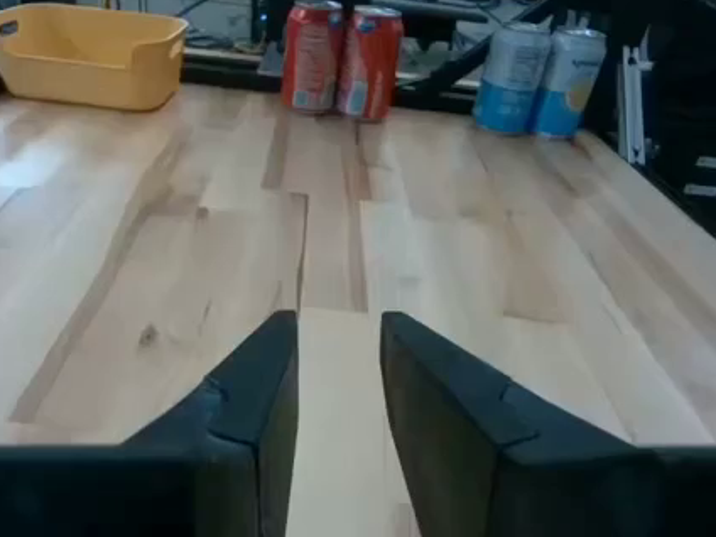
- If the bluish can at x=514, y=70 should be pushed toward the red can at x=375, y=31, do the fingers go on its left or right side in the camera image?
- Right.
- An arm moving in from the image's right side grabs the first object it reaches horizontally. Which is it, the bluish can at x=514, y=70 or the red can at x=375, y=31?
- The bluish can.
